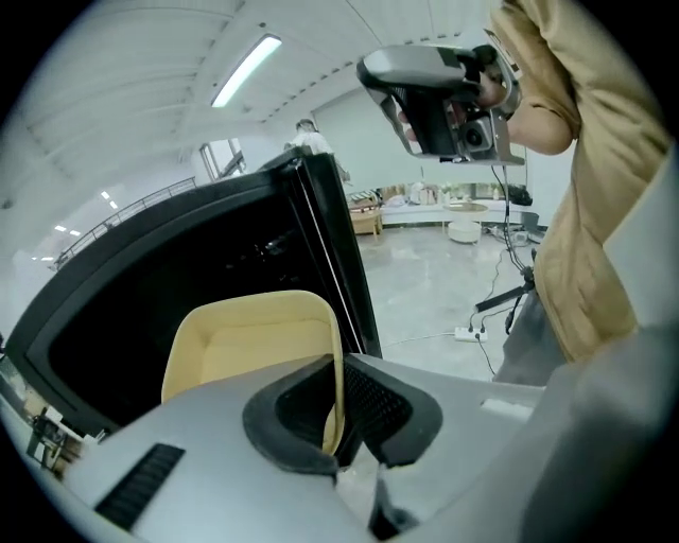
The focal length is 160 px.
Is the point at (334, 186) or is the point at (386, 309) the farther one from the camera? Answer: The point at (386, 309)
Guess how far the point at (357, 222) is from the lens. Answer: 8.6 ft
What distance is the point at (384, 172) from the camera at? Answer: 8.8 ft
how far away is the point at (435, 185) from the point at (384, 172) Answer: 3.1 ft
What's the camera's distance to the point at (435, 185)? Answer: 7.6 ft
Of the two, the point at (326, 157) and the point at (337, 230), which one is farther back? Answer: The point at (337, 230)
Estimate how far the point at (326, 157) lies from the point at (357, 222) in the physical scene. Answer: 8.3 ft
